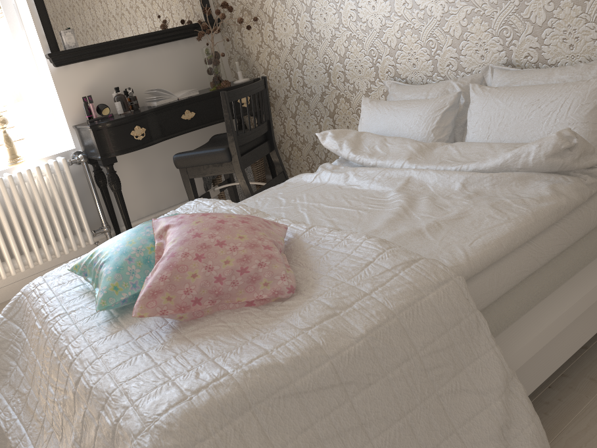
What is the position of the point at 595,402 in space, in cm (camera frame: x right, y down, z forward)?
(75, 45, 150)

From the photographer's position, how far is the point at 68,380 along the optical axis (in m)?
1.30

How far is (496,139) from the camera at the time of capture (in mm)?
1913

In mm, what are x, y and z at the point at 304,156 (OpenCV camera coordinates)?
(39, -416, 3537)

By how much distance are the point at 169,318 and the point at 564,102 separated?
1.30m

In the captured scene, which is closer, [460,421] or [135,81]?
[460,421]

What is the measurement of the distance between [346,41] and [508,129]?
123cm

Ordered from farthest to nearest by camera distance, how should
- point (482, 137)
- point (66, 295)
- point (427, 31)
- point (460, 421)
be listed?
point (427, 31) > point (482, 137) > point (66, 295) > point (460, 421)

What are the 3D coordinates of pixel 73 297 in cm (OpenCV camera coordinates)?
(-61, 20, 161)

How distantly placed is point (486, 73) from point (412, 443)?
62.2 inches

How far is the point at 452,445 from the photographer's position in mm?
1128

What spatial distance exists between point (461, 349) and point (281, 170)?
217cm

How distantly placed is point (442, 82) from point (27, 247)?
2.44 meters

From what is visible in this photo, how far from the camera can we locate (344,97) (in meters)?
3.03

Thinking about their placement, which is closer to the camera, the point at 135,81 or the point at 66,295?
the point at 66,295

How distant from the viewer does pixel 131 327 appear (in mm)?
1347

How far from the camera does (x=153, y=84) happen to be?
3.58m

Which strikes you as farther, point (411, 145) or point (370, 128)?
point (370, 128)

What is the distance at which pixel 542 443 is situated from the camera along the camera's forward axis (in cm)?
117

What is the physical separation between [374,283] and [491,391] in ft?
1.00

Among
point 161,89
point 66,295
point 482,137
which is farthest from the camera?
point 161,89

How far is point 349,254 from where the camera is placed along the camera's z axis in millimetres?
1361

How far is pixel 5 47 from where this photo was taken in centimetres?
331
